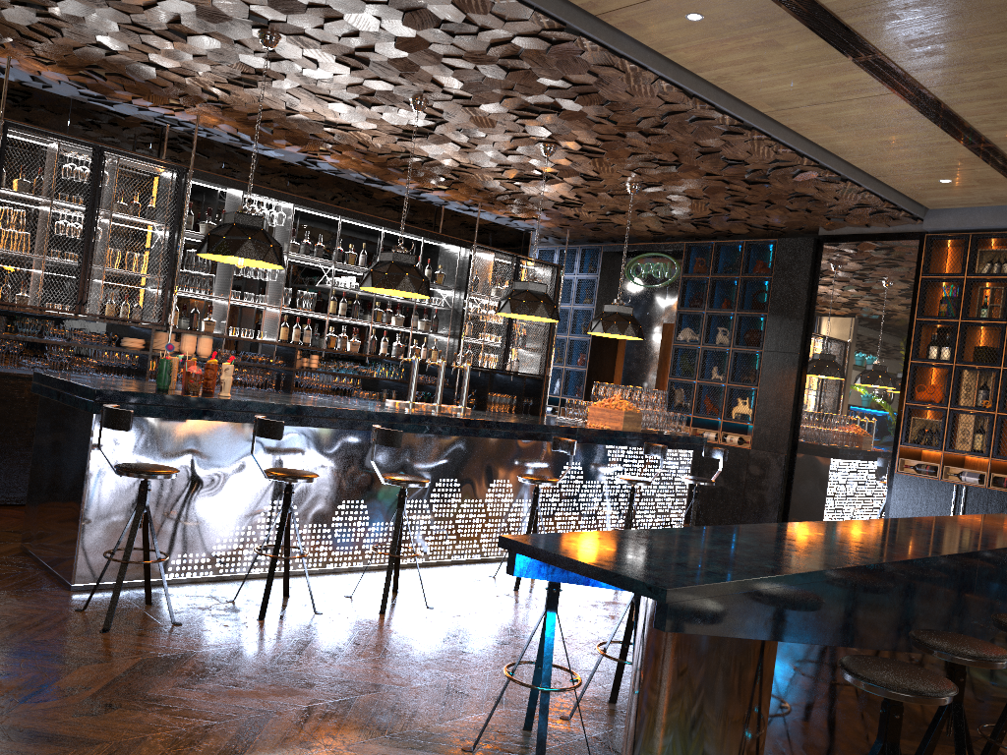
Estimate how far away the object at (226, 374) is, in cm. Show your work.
Edges: (230, 355), (225, 397)
Physical size: about 27.5 cm
Size in the image = sqrt((230 - 225)^2 + (397 - 355)^2) = 42 px
Focal length: about 870 px
Depth = focal length * physical size / size in the image = 870 * 27.5 / 42 = 569.6 cm
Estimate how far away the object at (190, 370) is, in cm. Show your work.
Edges: (189, 356), (191, 388)
Physical size: about 21.3 cm
Size in the image = sqrt((191 - 189)^2 + (388 - 356)^2) = 32 px
Depth = focal length * physical size / size in the image = 870 * 21.3 / 32 = 579.1 cm
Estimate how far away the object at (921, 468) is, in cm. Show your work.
Edges: (898, 464), (939, 471)
Physical size: about 41.5 cm
Size in the image = sqrt((939 - 898)^2 + (471 - 464)^2) = 42 px
Depth = focal length * physical size / size in the image = 870 * 41.5 / 42 = 859.6 cm
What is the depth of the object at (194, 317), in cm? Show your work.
Edges: (194, 300), (194, 331)
Physical size: about 29.7 cm
Size in the image = 331 - 300 = 31 px
Depth = focal length * physical size / size in the image = 870 * 29.7 / 31 = 833.5 cm
